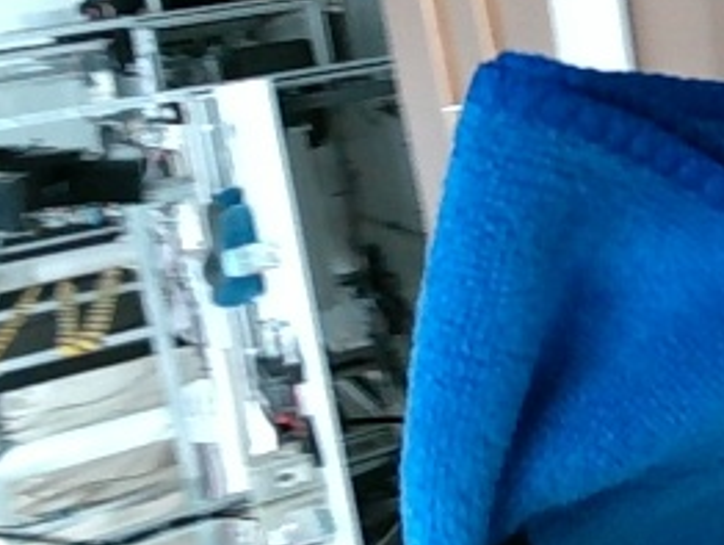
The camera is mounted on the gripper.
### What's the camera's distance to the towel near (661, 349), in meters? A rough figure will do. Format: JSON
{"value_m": 0.13}

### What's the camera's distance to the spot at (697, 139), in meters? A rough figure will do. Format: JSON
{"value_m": 0.12}

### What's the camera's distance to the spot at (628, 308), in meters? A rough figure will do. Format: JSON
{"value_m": 0.13}

